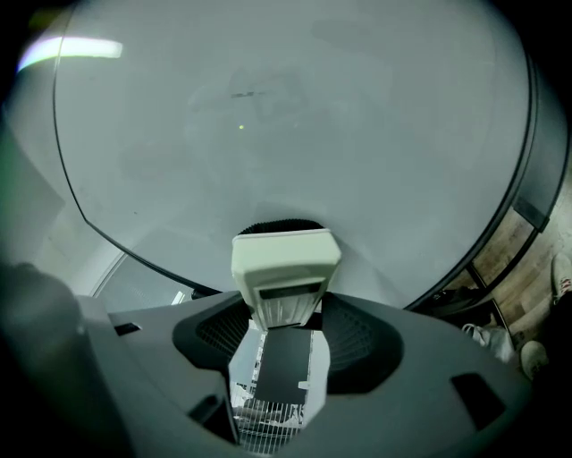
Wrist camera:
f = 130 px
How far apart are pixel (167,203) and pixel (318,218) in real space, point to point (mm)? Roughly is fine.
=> 122
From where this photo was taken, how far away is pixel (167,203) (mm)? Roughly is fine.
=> 89
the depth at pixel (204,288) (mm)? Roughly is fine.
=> 163
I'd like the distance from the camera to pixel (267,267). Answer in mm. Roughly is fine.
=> 58
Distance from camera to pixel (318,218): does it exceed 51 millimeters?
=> yes
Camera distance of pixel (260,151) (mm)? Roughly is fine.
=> 63
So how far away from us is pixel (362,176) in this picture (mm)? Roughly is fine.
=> 65
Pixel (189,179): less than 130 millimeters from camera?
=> yes
